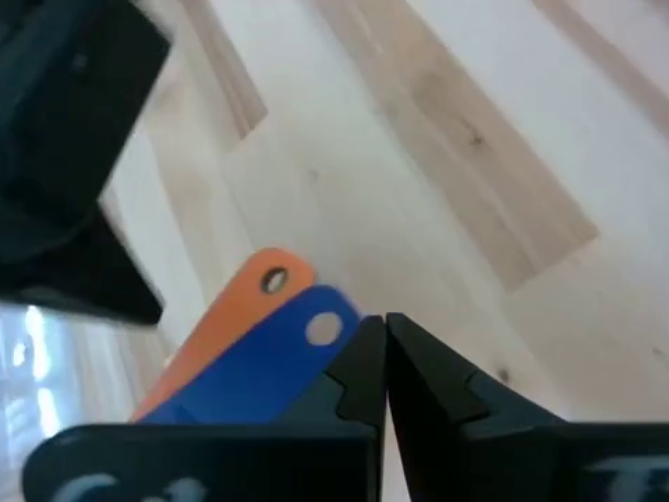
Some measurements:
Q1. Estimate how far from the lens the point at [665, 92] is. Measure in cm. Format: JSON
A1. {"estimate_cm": 15.4}

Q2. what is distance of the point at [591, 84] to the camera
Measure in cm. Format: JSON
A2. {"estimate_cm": 16.7}

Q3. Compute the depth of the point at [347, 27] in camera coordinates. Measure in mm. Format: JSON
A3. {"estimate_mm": 233}

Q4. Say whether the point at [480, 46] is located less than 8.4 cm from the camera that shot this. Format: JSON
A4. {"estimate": false}

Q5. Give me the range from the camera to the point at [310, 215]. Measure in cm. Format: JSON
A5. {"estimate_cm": 22.6}

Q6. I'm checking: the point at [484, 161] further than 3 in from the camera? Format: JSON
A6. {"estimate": true}

